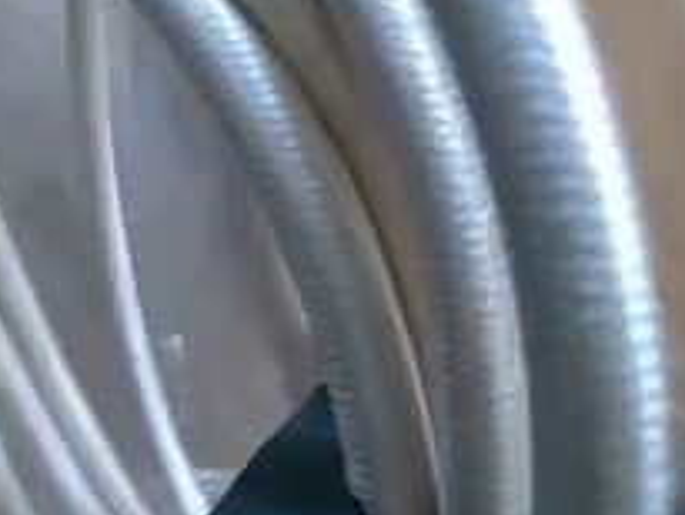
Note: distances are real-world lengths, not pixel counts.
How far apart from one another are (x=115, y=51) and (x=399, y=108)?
172 millimetres

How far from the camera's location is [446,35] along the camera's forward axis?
0.07 meters

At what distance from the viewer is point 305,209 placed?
0.08 metres

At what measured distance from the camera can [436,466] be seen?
7.7 cm

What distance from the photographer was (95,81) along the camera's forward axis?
230mm

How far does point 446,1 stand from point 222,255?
0.19m

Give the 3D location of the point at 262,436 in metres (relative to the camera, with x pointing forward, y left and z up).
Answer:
(0.257, 0.019, -0.042)

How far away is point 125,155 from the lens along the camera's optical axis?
24.1cm

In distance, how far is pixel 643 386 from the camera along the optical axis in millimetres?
65

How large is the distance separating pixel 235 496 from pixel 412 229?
0.02 metres

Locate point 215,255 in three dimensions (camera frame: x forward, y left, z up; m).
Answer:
(0.250, 0.030, 0.000)

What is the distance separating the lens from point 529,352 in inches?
2.61

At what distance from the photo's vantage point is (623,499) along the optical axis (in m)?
0.06

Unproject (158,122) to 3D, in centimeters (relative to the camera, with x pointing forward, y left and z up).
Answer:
(24.1, 4.1, 3.0)

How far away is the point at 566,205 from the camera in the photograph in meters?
0.07

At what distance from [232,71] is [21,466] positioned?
0.08 meters
